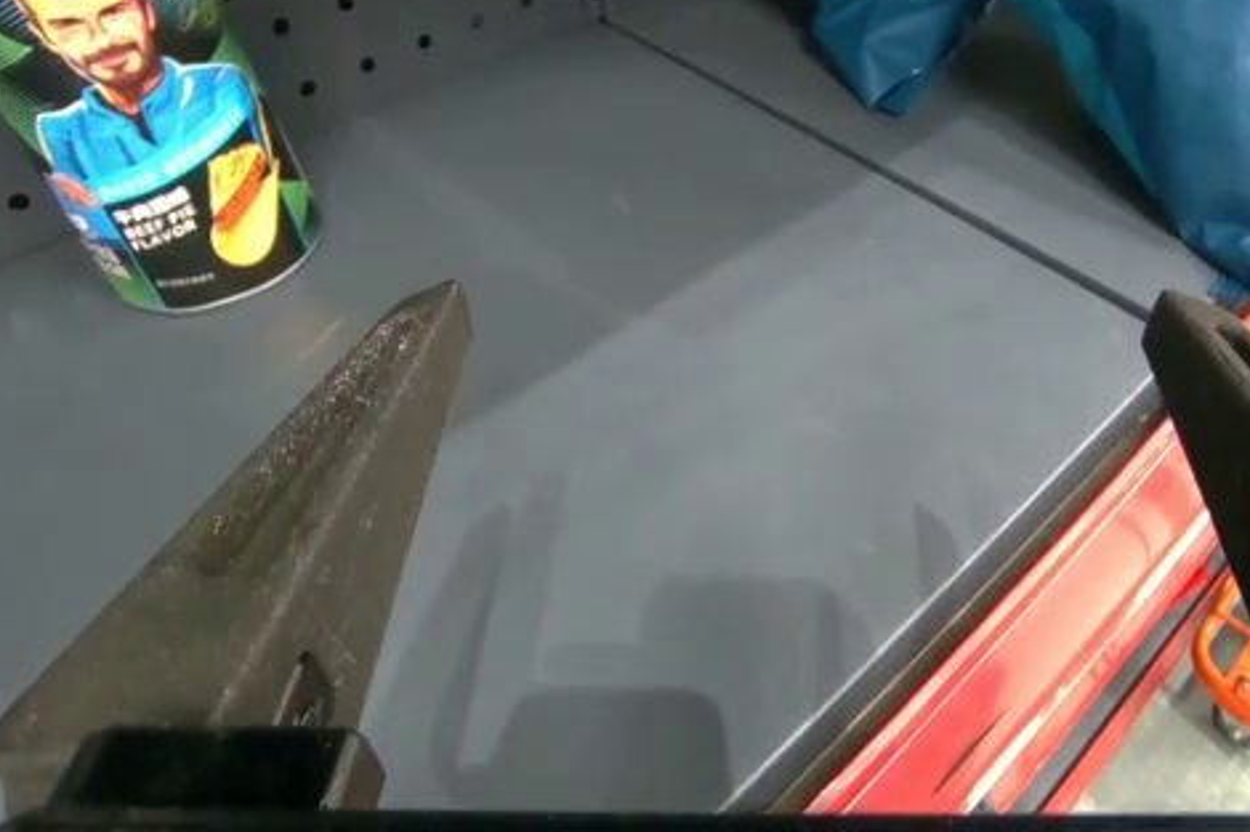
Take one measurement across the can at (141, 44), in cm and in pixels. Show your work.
Physical size ~ 6.7 cm
Endpoints: (7, 121), (219, 0)
Apparent size = sqrt((219 - 7)**2 + (121 - 0)**2) = 244 px
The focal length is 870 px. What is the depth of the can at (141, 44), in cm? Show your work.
Distance = focal length * physical size / apparent size = 870 * 6.7 / 244 = 23.9 cm
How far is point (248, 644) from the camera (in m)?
0.072
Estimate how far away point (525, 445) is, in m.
0.244
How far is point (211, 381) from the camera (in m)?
0.261
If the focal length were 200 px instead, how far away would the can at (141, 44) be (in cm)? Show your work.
Distance = focal length * physical size / apparent size = 200 * 6.7 / 244 = 5.5 cm
